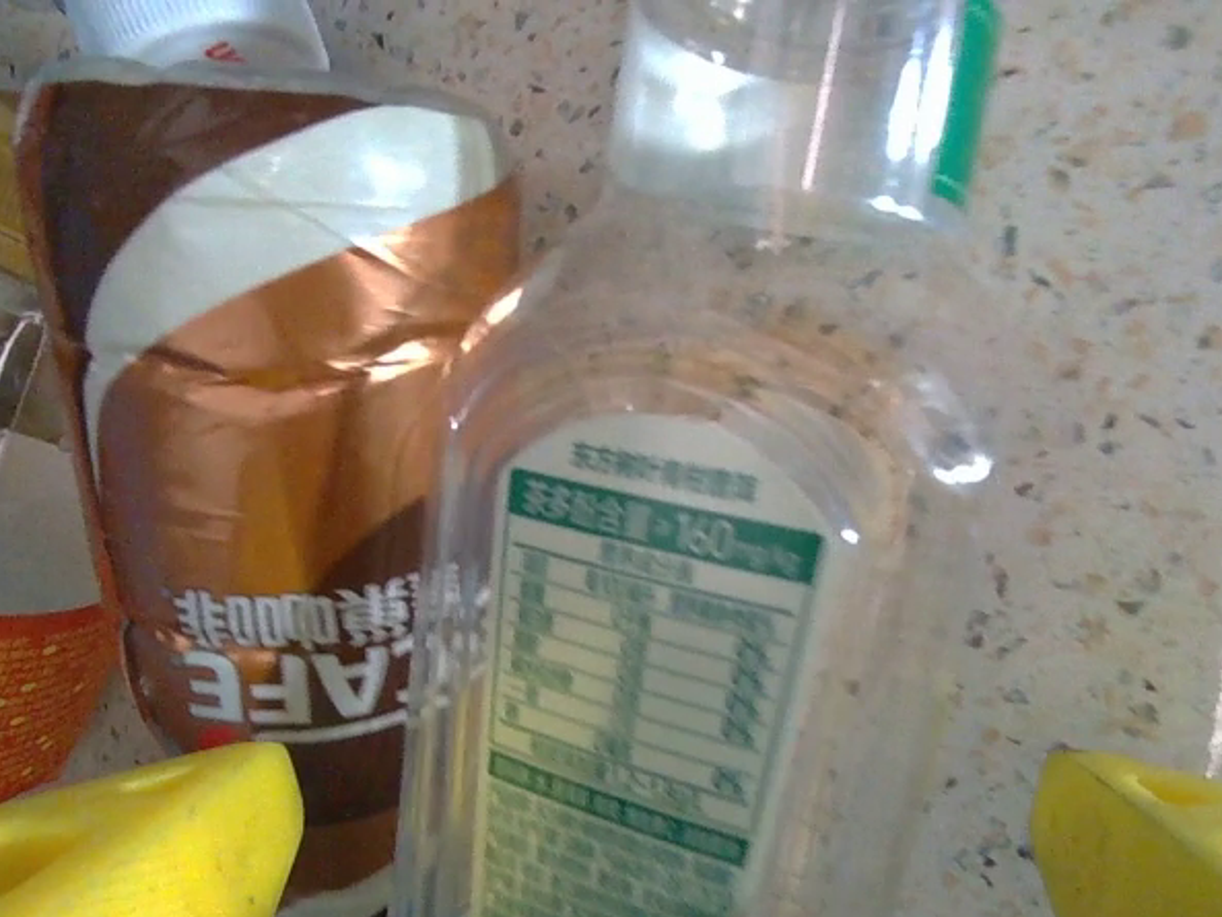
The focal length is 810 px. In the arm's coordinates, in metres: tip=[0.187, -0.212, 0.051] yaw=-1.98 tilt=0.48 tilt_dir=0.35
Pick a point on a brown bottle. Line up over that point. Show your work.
Brown bottle: at (283, 433)
Spot straight below the gripper: (747, 674)
Gap right in the image ≈ -0.037 m
Gap up in the image ≈ 0.042 m
Image right, in the arm's axes = (cos(yaw), sin(yaw)) = (cos(-1.98), sin(-1.98)) = (-0.398, -0.917)
Image up, in the arm's axes = (-sin(yaw), cos(yaw)) = (0.917, -0.398)
Move = gap right × image right + gap up × image up = -0.037 × (-0.398, -0.917) + 0.042 × (0.917, -0.398) = (0.053, 0.017) m
New position = tip + move = (0.187, -0.212) + (0.053, 0.017) = (0.240, -0.195) m
Length of the move = √(0.053² + 0.017²) = 0.056 m
Lined up before moving (within 0.02 m)? 0.056 ≥ 0.02, so no
